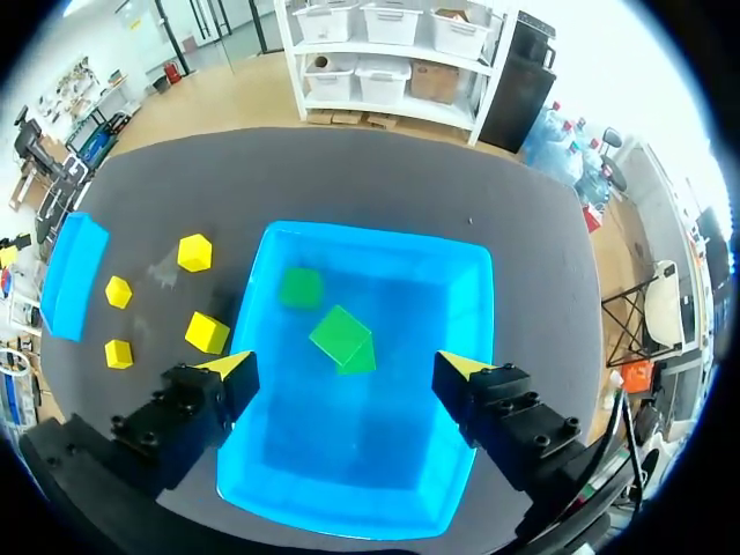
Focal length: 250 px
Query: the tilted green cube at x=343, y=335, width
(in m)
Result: Approximately 0.030 m.
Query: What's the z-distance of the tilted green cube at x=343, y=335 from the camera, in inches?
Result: Approximately 5.9 in.
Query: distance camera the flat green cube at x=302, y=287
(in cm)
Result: Approximately 20.7 cm.
